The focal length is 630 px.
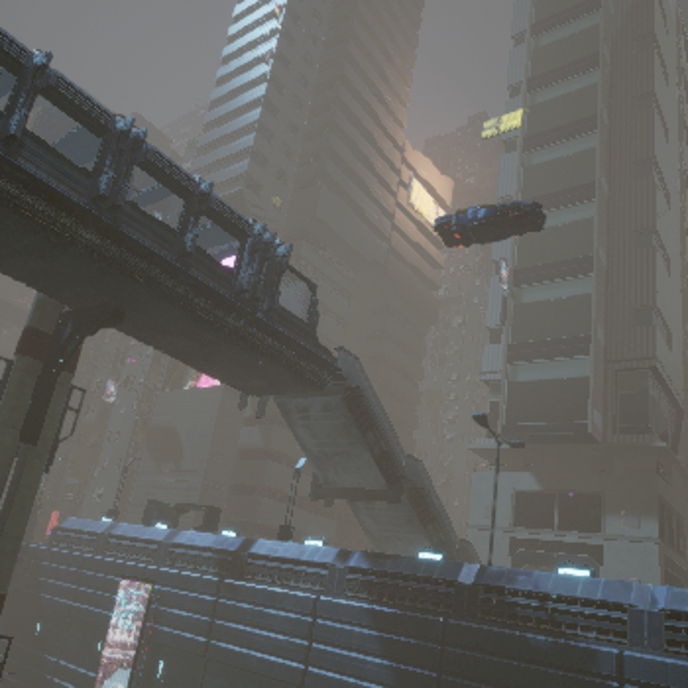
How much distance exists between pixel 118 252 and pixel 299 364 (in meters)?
8.94

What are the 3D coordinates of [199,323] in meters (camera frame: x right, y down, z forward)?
(-5.14, -0.66, 21.94)

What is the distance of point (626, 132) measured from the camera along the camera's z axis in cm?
5037

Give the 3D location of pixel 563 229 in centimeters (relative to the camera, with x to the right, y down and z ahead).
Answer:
(1560, -808, 4697)

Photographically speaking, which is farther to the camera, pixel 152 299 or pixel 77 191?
pixel 152 299

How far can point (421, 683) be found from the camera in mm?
22281

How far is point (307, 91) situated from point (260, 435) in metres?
37.4

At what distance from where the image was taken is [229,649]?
27.7 meters

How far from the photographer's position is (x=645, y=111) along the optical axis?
50175 mm

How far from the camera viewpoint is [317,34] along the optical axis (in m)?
70.2

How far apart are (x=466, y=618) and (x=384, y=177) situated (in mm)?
55246

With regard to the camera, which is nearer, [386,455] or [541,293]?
[386,455]

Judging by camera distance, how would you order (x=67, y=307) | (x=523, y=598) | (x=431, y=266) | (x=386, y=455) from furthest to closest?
(x=431, y=266) > (x=386, y=455) > (x=67, y=307) > (x=523, y=598)

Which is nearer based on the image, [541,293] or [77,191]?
[77,191]

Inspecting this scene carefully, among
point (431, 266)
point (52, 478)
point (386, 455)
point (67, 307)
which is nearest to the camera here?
point (67, 307)

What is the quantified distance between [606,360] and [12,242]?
124 feet

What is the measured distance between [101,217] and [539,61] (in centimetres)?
4775

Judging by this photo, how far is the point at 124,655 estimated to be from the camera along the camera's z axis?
31665mm

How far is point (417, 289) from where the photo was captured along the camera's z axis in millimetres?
74847

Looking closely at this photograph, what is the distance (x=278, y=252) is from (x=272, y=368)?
458cm

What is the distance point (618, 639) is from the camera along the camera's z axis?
19905 millimetres

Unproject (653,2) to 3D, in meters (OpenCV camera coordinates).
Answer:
(24.56, -27.06, 53.92)

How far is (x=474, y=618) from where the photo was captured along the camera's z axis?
22617 millimetres
